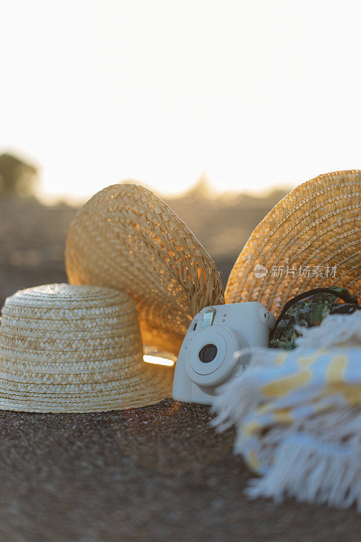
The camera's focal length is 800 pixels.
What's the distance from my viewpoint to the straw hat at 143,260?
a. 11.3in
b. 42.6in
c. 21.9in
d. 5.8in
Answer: b.
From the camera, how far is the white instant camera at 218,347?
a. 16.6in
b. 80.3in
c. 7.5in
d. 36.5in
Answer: d.
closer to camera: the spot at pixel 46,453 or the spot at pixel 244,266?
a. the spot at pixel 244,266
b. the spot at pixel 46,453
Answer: b.
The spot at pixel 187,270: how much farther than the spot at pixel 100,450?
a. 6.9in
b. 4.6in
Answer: a.
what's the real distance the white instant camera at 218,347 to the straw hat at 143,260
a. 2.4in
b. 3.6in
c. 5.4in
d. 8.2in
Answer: d.
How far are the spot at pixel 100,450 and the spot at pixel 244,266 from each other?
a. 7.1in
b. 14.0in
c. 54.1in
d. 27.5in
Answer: b.
